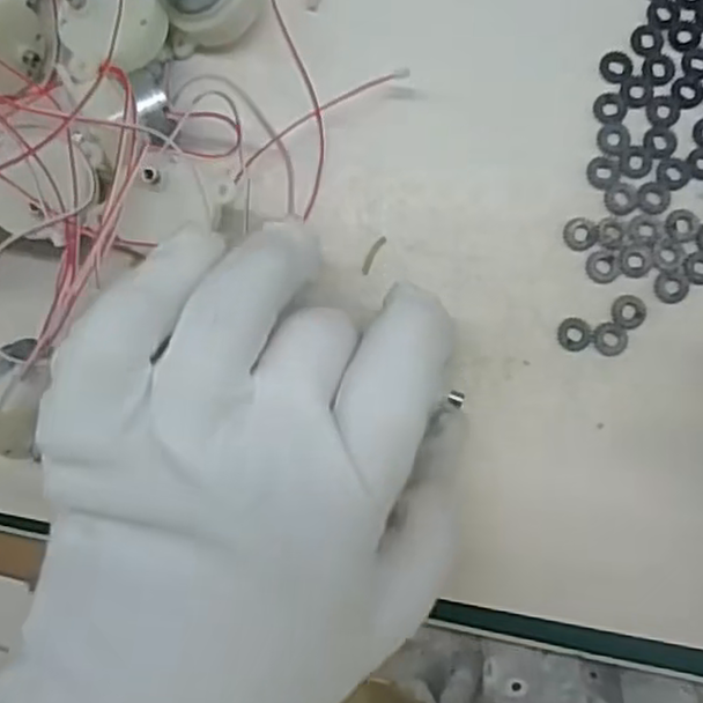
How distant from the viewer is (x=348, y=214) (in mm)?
254

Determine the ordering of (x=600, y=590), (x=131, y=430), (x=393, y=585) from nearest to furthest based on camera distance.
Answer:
(x=131, y=430)
(x=393, y=585)
(x=600, y=590)

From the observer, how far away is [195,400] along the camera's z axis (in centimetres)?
18.5

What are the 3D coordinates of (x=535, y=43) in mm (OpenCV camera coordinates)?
(61, -102, 252)

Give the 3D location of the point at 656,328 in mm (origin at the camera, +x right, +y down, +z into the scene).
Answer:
(96, -7, 248)

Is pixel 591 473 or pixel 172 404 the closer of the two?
pixel 172 404

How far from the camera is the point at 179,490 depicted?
176 mm

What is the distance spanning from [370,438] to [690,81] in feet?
0.533

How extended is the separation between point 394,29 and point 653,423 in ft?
0.502

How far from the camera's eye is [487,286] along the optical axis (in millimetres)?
254

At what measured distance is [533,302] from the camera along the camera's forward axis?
0.252 metres

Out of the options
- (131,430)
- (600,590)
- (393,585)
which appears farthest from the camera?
(600,590)

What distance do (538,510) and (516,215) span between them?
3.67 inches

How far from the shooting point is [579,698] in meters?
0.301

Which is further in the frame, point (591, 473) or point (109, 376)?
point (591, 473)

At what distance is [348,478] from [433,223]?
104mm

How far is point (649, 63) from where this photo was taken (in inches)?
9.81

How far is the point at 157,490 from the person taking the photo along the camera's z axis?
175 mm

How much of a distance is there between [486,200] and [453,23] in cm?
6.1

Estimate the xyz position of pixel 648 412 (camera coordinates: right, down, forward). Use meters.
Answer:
(0.093, 0.019, 0.248)

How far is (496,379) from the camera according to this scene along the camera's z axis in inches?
9.93

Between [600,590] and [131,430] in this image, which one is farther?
[600,590]

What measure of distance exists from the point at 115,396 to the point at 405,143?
0.428ft
